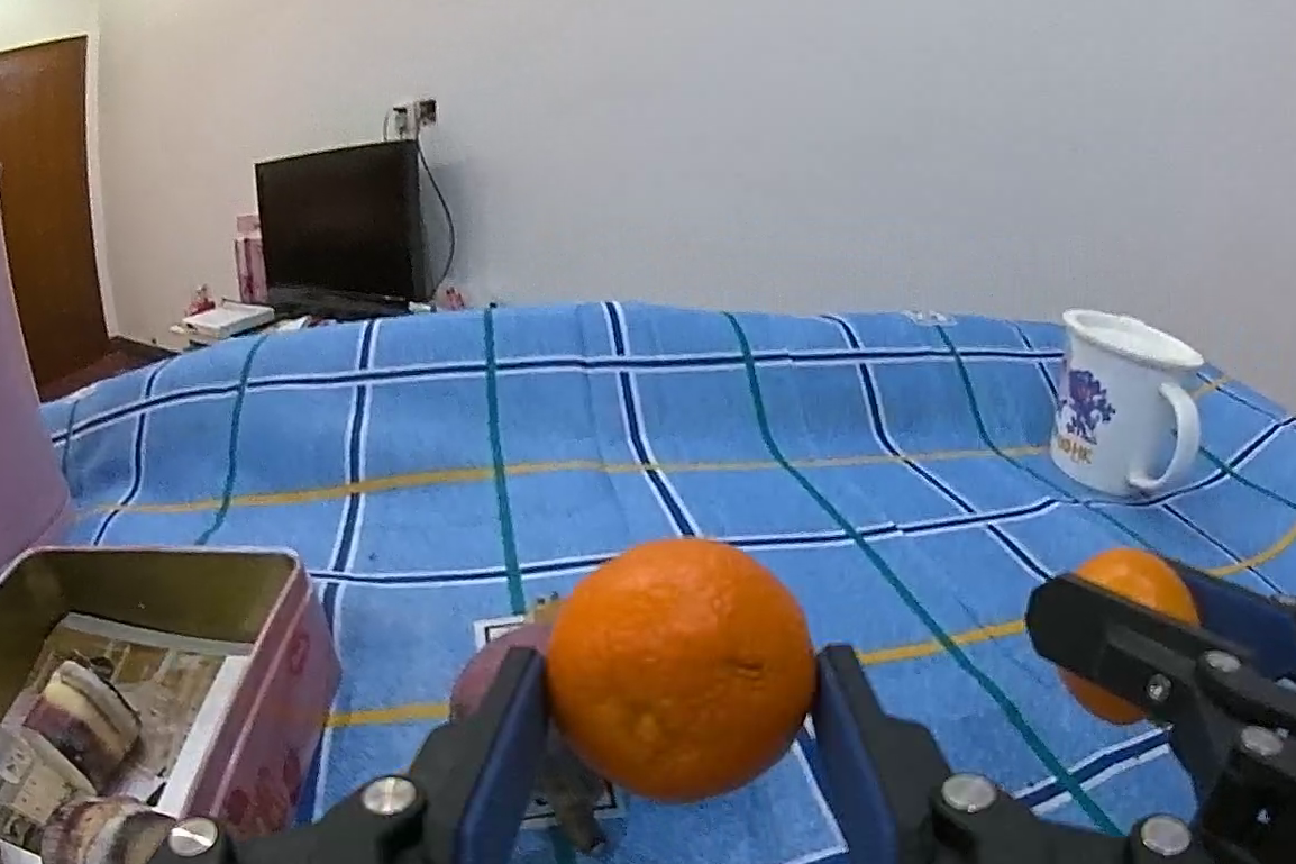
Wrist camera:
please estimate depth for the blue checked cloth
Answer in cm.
38.9cm.
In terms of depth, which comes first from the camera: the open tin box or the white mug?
The open tin box.
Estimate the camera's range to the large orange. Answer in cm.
10.2cm.
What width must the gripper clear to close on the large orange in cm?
4.5cm.
